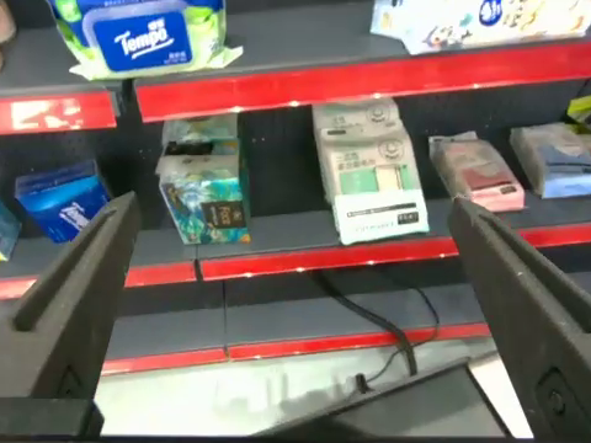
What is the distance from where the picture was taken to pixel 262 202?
858 millimetres

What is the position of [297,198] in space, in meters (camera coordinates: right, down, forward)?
(0.001, -0.048, 0.865)

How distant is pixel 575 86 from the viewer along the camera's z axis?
0.939m

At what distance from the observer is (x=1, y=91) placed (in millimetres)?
438

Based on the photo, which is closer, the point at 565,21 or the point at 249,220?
the point at 565,21

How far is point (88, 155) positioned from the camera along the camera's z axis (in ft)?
2.949

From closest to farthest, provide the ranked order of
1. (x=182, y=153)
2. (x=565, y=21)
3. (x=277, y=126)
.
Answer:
(x=565, y=21) < (x=182, y=153) < (x=277, y=126)

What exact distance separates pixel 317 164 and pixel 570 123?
607 millimetres

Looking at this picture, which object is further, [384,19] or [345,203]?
[345,203]

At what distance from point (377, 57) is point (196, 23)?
204 mm

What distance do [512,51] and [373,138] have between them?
356 mm

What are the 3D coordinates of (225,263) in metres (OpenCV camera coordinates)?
(-0.136, 0.082, 0.776)

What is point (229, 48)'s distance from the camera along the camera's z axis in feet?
1.608

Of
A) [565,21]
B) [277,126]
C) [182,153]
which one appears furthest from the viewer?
[277,126]

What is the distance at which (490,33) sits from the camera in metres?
0.459

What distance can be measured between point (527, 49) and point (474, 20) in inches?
3.37

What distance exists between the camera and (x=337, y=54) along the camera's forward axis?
47.5 centimetres

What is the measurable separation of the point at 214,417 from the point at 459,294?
2.445 feet

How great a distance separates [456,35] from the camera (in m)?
0.454

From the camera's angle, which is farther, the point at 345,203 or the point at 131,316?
the point at 131,316

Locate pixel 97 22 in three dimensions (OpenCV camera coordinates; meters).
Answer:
(-0.202, -0.203, 0.401)

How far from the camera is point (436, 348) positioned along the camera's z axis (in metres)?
1.156

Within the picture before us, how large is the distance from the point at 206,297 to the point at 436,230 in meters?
0.649
